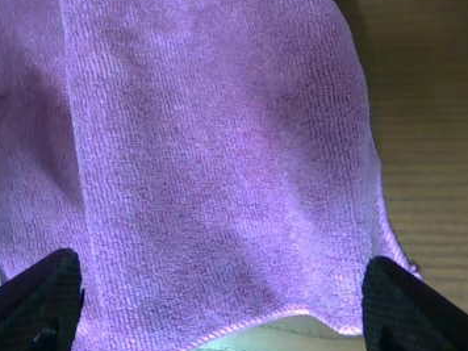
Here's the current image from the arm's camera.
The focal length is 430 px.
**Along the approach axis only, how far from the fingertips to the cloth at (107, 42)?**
0.112 m

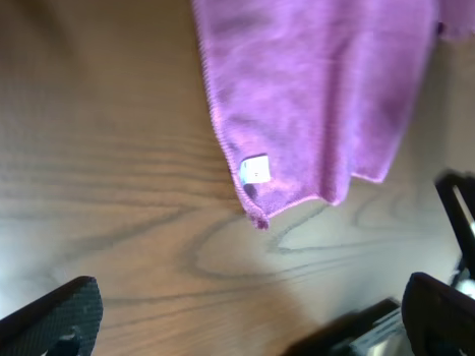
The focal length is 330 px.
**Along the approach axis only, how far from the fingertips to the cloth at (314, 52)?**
0.205 m

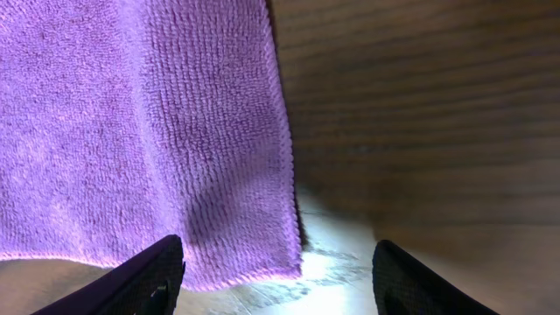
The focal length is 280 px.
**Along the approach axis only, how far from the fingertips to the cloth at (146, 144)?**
0.034 m

